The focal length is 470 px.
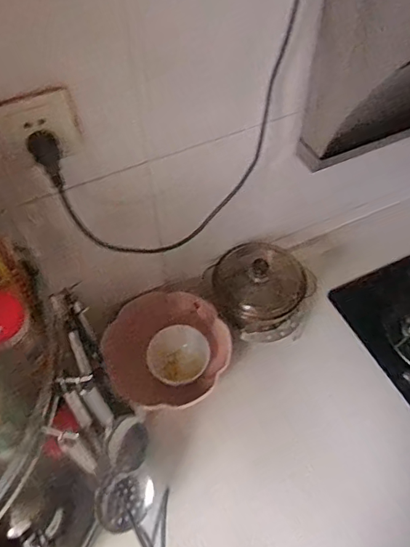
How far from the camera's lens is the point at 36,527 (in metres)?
0.651

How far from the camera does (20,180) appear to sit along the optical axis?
0.648 metres

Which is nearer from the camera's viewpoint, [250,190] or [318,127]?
[318,127]

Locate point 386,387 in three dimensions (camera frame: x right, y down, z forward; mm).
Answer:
(332, 208, 874)

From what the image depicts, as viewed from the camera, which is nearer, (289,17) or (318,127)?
(289,17)

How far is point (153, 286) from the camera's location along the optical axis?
3.076 ft

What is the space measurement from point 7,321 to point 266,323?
20.60 inches

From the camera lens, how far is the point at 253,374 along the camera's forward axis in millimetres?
870

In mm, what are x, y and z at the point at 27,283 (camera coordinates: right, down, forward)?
(-199, 11, 524)

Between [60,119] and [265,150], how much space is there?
894 mm

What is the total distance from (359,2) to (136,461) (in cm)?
67.9

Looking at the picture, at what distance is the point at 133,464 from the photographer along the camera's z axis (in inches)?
26.07

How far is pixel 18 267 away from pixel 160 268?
444mm

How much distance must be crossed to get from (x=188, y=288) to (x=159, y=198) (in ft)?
0.729

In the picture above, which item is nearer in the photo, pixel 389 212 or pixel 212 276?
pixel 212 276

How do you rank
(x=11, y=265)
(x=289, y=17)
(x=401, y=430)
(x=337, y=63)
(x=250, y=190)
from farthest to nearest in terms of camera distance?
1. (x=250, y=190)
2. (x=401, y=430)
3. (x=337, y=63)
4. (x=289, y=17)
5. (x=11, y=265)

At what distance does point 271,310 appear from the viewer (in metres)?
0.872

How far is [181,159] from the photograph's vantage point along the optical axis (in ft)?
2.218

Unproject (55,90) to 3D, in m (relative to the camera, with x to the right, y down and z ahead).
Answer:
(-0.166, -0.203, 0.516)

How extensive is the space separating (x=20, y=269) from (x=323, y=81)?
1.613 ft

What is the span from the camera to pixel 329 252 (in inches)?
46.37

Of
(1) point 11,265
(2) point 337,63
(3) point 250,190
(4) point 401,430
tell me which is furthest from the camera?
(3) point 250,190

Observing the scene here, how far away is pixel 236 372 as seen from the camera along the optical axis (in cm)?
86.6
